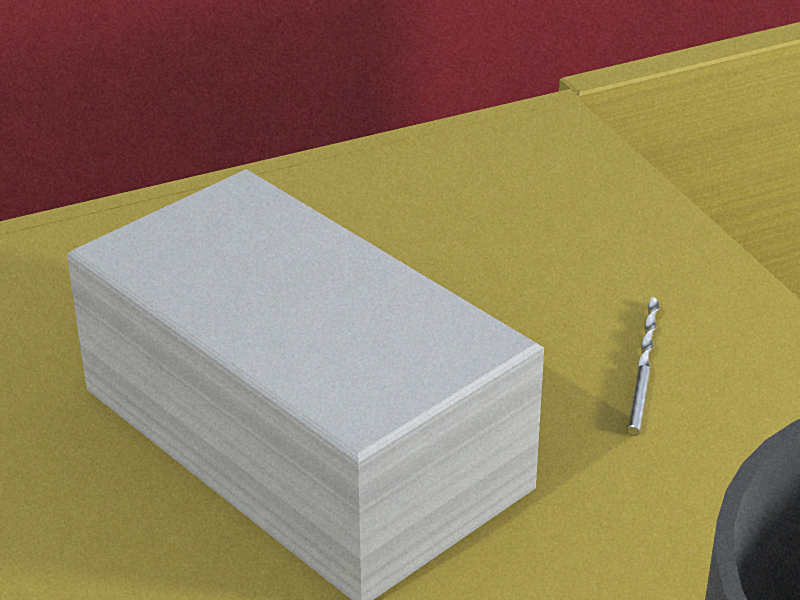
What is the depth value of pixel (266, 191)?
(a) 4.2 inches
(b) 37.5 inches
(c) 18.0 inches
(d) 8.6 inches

c

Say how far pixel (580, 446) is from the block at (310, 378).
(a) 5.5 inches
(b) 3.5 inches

b

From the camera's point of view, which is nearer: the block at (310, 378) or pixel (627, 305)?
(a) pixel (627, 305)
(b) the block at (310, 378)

b

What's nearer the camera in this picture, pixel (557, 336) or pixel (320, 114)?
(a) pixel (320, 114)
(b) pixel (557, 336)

b

